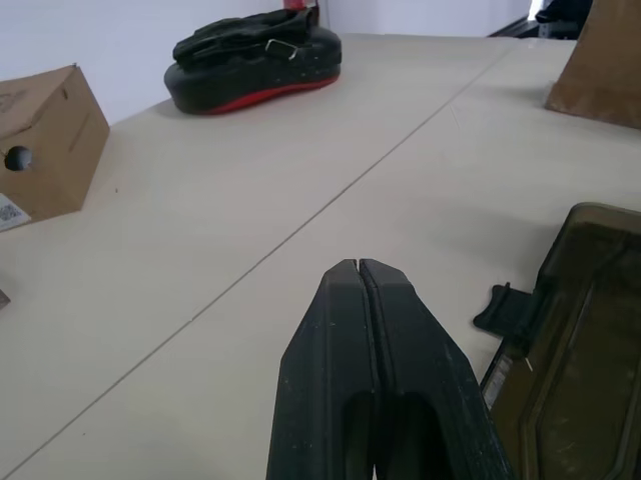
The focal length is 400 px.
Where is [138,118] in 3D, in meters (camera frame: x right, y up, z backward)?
(-0.250, 0.171, -0.540)

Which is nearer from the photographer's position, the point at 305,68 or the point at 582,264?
the point at 582,264

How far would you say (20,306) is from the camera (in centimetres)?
27.0

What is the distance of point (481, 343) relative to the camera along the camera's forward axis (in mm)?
189

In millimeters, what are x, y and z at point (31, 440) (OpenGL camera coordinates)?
(-141, -97, -190)

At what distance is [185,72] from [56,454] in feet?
1.443

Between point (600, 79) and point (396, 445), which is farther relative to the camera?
point (600, 79)

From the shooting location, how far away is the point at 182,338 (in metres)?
0.228

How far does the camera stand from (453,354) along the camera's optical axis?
2.54 inches

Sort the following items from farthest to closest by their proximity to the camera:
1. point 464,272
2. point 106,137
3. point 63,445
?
1. point 106,137
2. point 464,272
3. point 63,445

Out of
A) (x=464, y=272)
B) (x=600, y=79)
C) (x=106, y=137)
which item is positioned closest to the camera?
(x=464, y=272)

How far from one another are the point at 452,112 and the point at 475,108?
0.085ft

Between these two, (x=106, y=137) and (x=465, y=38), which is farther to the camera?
(x=465, y=38)

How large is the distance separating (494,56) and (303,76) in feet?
0.888

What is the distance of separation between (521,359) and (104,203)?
1.192 ft

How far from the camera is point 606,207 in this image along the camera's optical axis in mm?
240

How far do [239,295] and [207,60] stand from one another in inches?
14.04

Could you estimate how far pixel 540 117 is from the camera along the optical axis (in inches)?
15.14

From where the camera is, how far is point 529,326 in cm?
19.1

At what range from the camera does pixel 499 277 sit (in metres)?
0.221

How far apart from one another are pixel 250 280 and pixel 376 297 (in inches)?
7.61

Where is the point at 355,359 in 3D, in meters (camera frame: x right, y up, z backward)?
(0.005, -0.018, -0.061)

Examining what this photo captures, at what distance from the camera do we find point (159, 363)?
21.6cm
